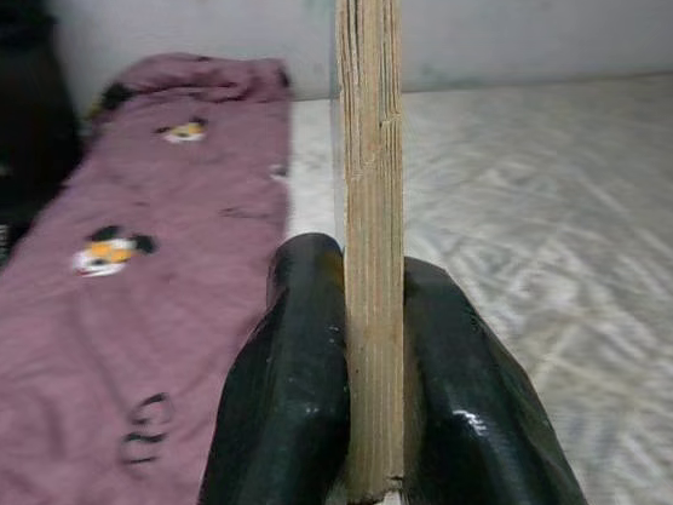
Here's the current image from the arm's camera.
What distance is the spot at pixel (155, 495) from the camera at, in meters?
The distance from the camera to the spot at pixel (155, 495) is 0.421 meters.

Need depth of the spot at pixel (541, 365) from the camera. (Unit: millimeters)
The depth of the spot at pixel (541, 365) is 566 millimeters.

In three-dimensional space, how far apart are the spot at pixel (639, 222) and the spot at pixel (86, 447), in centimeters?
As the crow flies, the spot at pixel (639, 222) to the spot at pixel (86, 447) is 83.0 centimeters.

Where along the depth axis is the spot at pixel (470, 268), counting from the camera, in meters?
From where the picture was taken, the spot at pixel (470, 268) is about 0.713 meters away.

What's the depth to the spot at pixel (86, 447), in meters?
The spot at pixel (86, 447) appears at a camera distance of 0.470 meters.

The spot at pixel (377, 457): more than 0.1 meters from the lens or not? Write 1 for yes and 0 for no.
0

